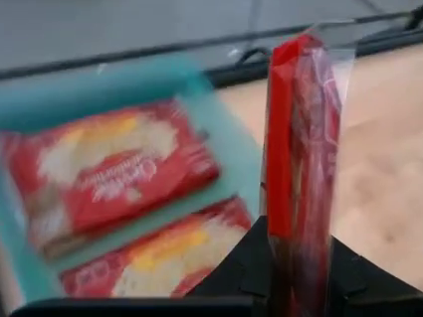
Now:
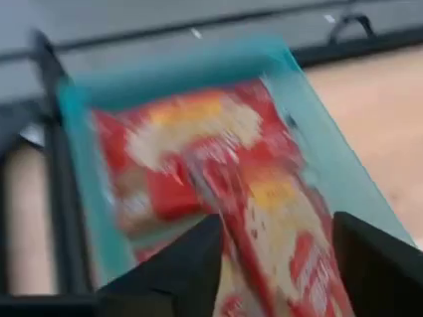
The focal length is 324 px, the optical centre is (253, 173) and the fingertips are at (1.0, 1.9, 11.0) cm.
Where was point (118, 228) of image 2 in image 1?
[34, 249]
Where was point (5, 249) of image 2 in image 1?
out of view
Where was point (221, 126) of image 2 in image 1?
[137, 142]
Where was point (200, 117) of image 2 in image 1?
[116, 135]
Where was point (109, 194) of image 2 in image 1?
[21, 215]
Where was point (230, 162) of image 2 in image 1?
[148, 172]
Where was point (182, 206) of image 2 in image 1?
[102, 219]
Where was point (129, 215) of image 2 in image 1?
[45, 234]
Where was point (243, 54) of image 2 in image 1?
[156, 75]
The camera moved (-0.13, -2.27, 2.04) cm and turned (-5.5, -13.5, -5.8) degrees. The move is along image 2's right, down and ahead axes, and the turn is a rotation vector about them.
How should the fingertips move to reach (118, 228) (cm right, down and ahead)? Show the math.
In image 1: (34, 249)
Lens distortion: small
With the camera's turn undone = (34, 249) rotated by (5.5, 13.5, 5.8) degrees = (130, 194)
Shift in y = 194 - 228 = -34 px
Pixels from centre = 194 - 173 = 21 px
Depth = (focal length * move down - pixels from centre * move ahead) / shift = (324 * (-2.27) - 21 * 2.04) / (-34) = (-735.48 - 42.84) / (-34) = -778.32 / (-34) = 22.9 cm
Right of the camera = (x - centre x) * depth / focal length = (118 - 253) * 22.9 / 324 = -9.5 cm
Down from the camera = (y - centre y) * depth / focal length = (228 - 173) * 22.9 / 324 = 3.9 cm
Offset = (right, down, depth) - fingertips = (-9.5, 3.9, 22.9) - (1.0, 1.9, 11.0) = (-10.5, 2.0, 11.9) cm
Would closing now pinch that exact spot? no
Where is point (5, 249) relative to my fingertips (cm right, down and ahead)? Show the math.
In image 1: out of view, so can't triangulate
Depth: about 24.3 cm
Right of the camera: about -18.9 cm
Down from the camera: about 5.9 cm
Offset = (right, down, depth) - fingertips = (-18.9, 5.9, 24.3) - (1.0, 1.9, 11.0) = (-19.9, 4.0, 13.3) cm
Would closing now pinch that exact spot? no
